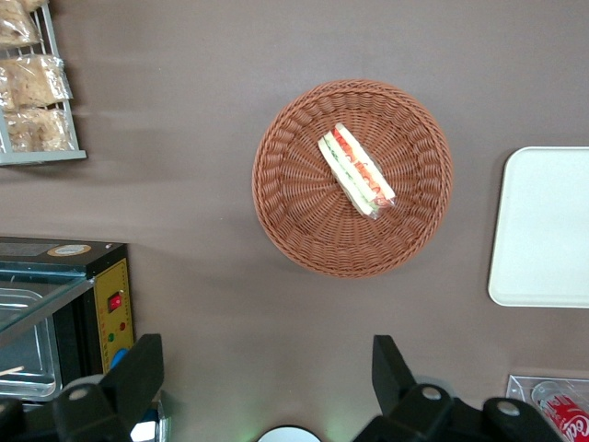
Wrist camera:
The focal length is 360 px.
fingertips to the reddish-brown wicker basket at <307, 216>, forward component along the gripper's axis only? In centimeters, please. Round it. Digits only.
43
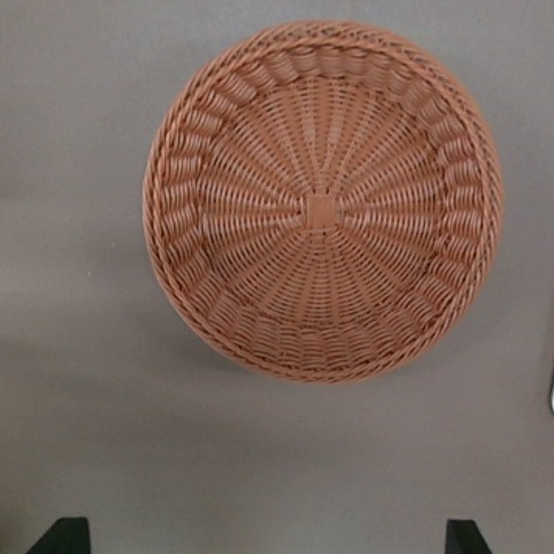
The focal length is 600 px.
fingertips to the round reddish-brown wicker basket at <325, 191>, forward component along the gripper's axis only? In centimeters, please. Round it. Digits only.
38
